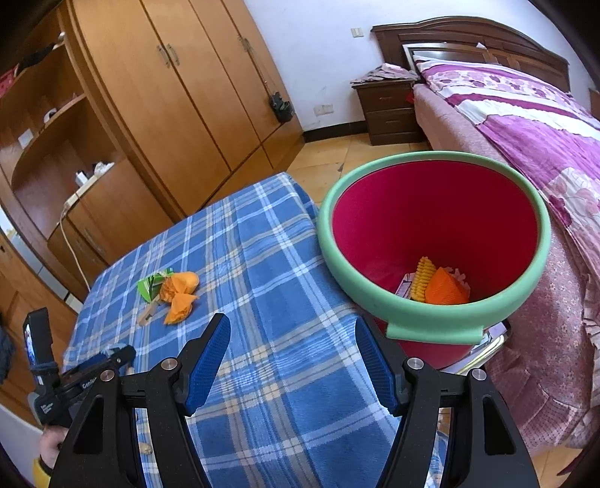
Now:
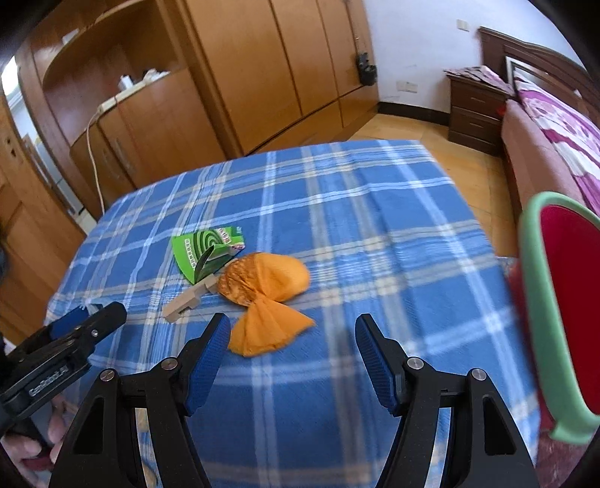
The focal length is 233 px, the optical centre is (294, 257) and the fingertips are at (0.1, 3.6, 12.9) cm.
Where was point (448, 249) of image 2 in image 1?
[275, 239]
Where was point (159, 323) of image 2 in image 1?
[136, 330]
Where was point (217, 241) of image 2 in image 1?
[160, 277]
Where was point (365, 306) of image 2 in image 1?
[226, 286]
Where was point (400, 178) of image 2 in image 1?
[259, 207]
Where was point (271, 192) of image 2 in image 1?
[188, 243]
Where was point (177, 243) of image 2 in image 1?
[141, 287]
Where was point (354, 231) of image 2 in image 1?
[225, 250]
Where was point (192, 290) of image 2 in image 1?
[150, 305]
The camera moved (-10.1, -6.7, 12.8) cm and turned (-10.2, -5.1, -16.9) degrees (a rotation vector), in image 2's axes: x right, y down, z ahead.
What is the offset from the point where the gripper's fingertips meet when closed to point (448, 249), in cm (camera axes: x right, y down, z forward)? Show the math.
Same point in image 1: (275, 239)
Lens distortion: too large to triangulate
Estimated depth ≈ 14.9 cm
Right of the camera ≈ 11.7 cm
Down from the camera ≈ -0.6 cm
From the fingertips = (right, down, depth) - fingertips = (11.7, -0.6, 14.9) - (0.1, 3.6, 12.9) = (11.6, -4.2, 2.0) cm
Would the fingertips close on that exact spot? no
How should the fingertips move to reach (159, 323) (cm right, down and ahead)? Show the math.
Same point in image 1: (136, 330)
Lens distortion: large, but it mostly cancels out here
With the camera's turn undone = (136, 330) rotated by (10.2, 5.1, 16.9) degrees = (160, 242)
Parallax in y = 242 - 323 = -81 px
Pixels from centre = 242 - 257 = -15 px
Depth = (focal length * move down - pixels from centre * move ahead) / parallax = (233 * (-6.7) - (-15) * 12.8) / (-81) = (-1561.1 - (-192)) / (-81) = -1369.1 / (-81) = 16.9 cm
Right of the camera ≈ -11.6 cm
Down from the camera ≈ 5.7 cm
From the fingertips = (right, down, depth) - fingertips = (-11.6, 5.7, 16.9) - (0.1, 3.6, 12.9) = (-11.7, 2.1, 4.0) cm
Would the fingertips close on that exact spot? no
